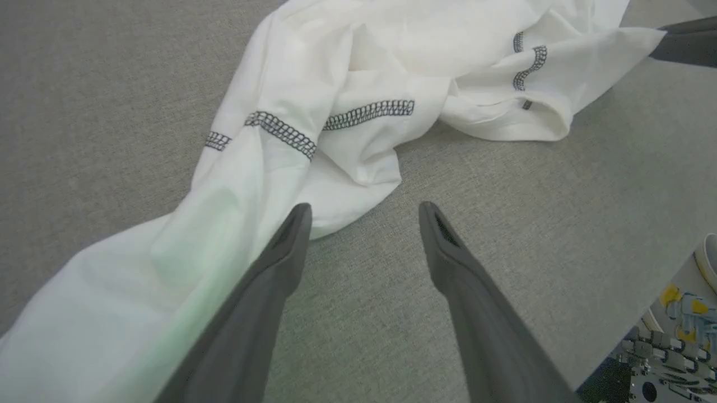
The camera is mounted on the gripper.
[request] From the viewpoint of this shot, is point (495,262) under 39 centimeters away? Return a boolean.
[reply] True
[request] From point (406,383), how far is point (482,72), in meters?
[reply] ~0.184 meters
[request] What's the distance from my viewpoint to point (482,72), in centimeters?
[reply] ~17.4 centimeters
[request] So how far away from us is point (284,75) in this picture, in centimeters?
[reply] ~13.1 centimeters
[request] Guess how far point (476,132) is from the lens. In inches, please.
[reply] ~7.0 inches
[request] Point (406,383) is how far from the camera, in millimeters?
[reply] ~132 millimeters
